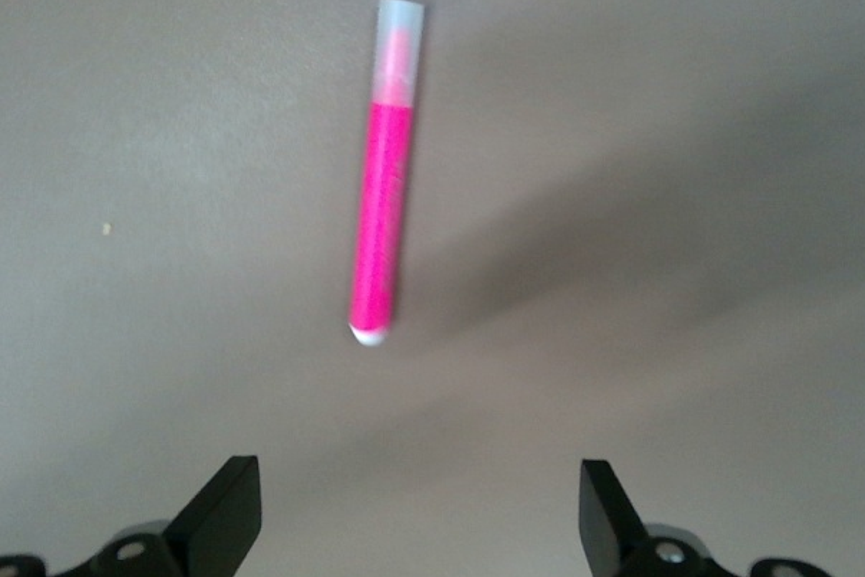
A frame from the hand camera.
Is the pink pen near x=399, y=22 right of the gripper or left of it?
left
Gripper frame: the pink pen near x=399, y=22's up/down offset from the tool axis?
14.3 centimeters up
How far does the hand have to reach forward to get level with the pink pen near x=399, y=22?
~4.6 centimeters
